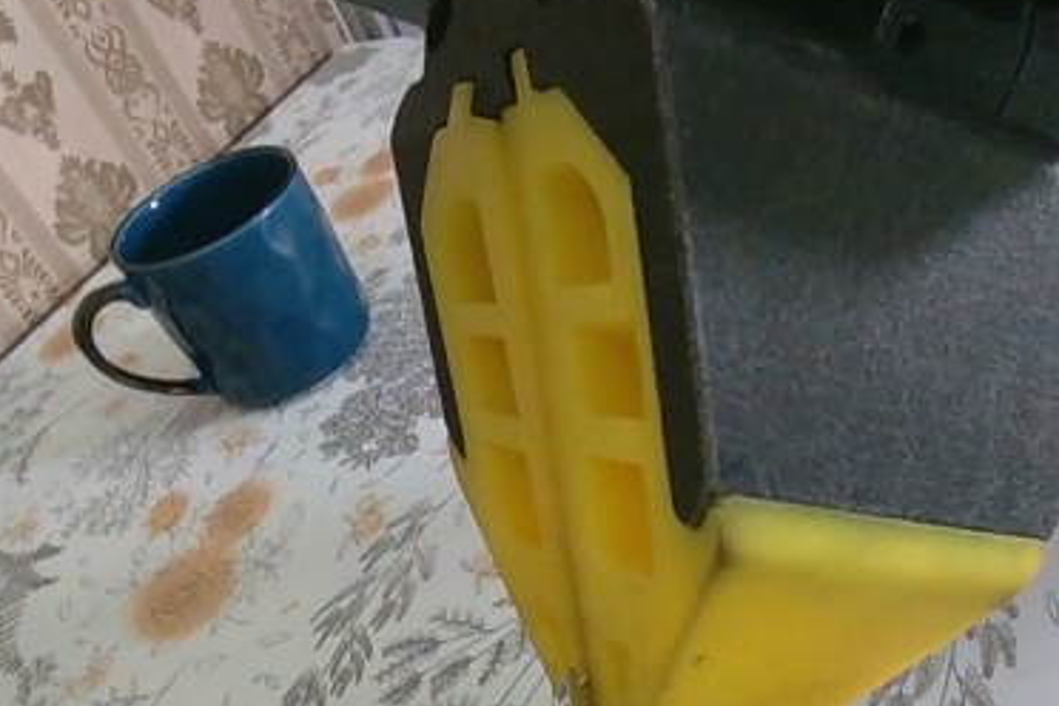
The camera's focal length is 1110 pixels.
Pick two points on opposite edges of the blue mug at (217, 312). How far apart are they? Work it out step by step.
Real size ~ 11.0 cm
Opposite edges: (157, 191), (264, 405)
Size in pixels = sqrt((264 - 157)**2 + (405 - 191)**2) = 239 px
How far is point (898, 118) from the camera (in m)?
0.080
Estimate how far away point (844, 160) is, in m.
0.078
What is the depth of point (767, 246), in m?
0.076
